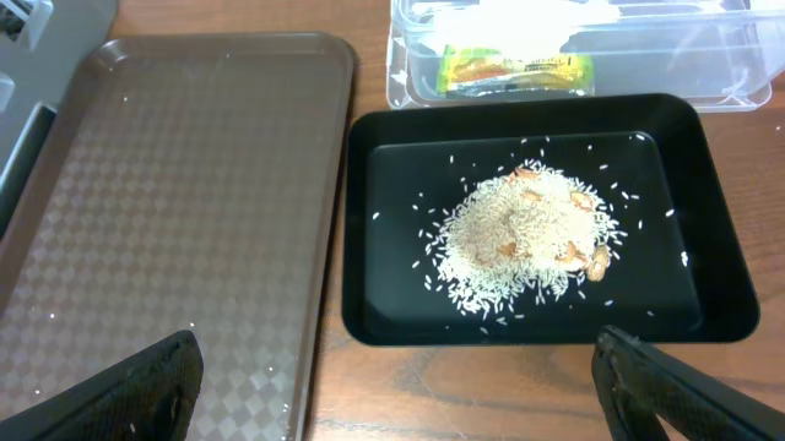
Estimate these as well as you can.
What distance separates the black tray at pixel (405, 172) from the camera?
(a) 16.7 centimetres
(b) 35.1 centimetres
b
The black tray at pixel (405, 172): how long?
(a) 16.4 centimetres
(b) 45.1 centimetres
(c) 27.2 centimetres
c
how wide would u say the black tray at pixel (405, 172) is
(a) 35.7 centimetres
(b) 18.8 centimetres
b
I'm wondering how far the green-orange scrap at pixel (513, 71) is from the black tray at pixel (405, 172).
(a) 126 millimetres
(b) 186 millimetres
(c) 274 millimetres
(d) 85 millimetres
a
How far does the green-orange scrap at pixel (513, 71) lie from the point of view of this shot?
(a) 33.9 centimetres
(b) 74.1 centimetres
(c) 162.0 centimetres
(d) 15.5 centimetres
a
